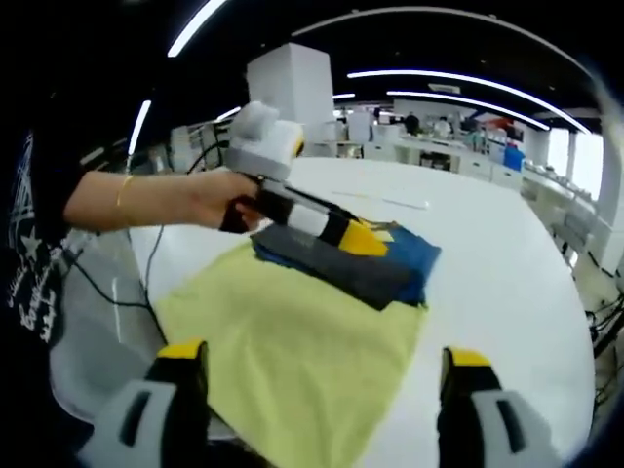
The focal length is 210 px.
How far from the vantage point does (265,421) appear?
0.438 feet

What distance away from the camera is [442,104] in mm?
4250

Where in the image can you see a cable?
[101,289]

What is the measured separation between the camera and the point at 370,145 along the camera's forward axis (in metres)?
2.184

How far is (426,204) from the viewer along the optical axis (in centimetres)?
50.5

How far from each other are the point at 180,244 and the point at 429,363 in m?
0.563

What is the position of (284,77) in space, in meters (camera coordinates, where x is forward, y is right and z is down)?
(2.074, -0.523, -2.462)

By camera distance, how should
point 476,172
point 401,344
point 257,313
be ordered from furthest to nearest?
point 476,172 → point 257,313 → point 401,344

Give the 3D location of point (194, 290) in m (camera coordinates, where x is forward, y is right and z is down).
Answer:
(0.293, -0.212, 0.063)

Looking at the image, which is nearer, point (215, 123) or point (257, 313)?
point (257, 313)

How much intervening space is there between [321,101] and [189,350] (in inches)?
136.67

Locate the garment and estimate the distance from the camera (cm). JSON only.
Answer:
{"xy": [341, 262], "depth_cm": 31.4}

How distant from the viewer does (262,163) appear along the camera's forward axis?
169 millimetres

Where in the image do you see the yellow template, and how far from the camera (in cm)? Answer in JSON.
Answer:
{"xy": [292, 341], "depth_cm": 21.2}

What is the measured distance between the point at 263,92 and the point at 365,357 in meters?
3.447

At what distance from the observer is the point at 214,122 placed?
174.44 inches

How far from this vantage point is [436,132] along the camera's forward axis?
411.9 cm

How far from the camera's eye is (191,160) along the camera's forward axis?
4387 millimetres

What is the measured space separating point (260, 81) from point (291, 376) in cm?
354.1

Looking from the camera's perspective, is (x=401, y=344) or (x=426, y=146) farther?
(x=426, y=146)
